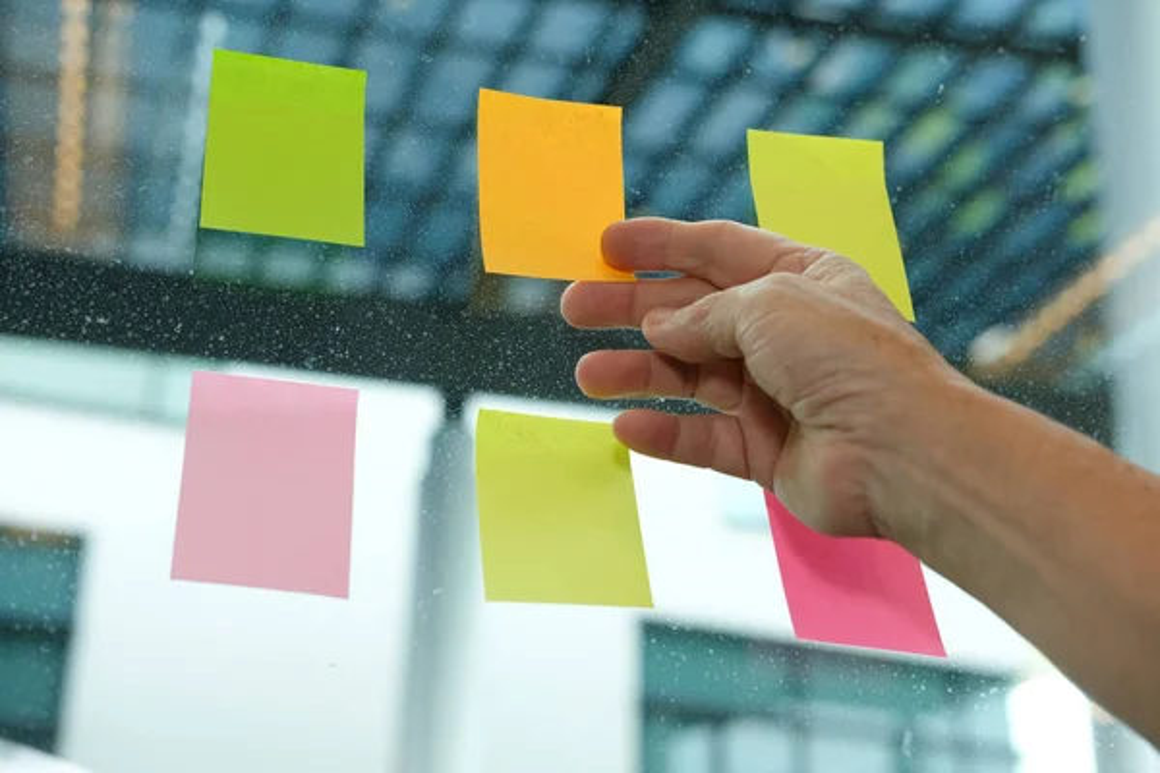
How far is the yellow-green sticky note at (557, 513) to the orange sticky note at (548, 186)?
0.141 metres
How broad is the orange sticky note at (548, 186)?
0.073 metres
The pink sticky note at (267, 486) — how wide is it in reality?
0.077 metres
Guess how far the pink sticky note at (267, 486) is from the lens.
0.721 metres
